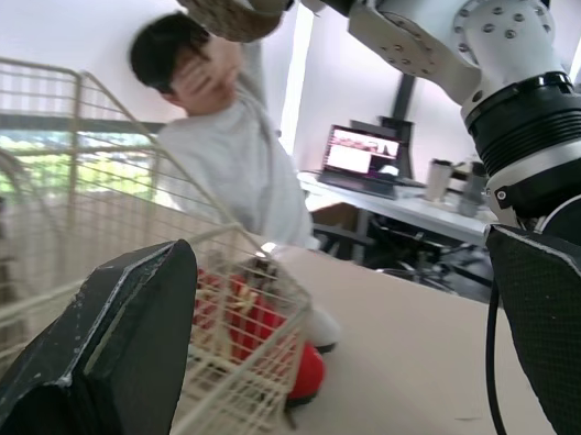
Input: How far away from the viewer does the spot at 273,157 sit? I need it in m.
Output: Roughly 1.152 metres.
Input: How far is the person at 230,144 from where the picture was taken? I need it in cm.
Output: It's roughly 105.8 centimetres from the lens.
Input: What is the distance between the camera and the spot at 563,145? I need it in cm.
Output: About 21.9 centimetres from the camera.
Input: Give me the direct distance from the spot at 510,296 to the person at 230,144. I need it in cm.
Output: About 100.4 centimetres apart.
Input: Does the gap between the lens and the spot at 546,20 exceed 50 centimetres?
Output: Nope.
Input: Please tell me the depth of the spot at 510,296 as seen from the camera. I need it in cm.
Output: About 9.0 centimetres.
